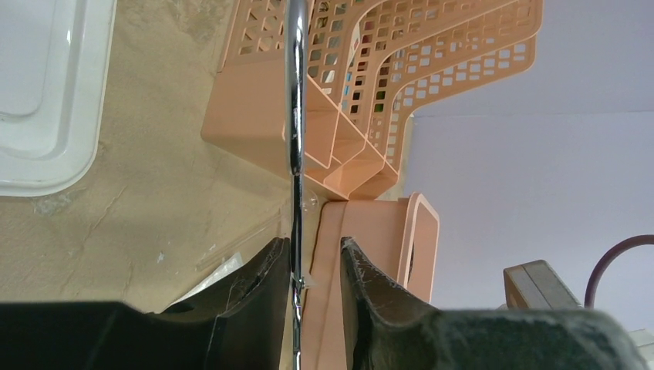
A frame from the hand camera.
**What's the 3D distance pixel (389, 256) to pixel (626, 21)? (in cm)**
59.3cm.

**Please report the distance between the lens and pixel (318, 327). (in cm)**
44.8cm.

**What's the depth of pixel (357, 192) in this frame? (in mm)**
557mm.

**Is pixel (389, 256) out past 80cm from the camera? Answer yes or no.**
No.

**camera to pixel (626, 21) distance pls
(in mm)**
567mm.

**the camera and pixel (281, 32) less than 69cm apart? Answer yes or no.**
Yes.

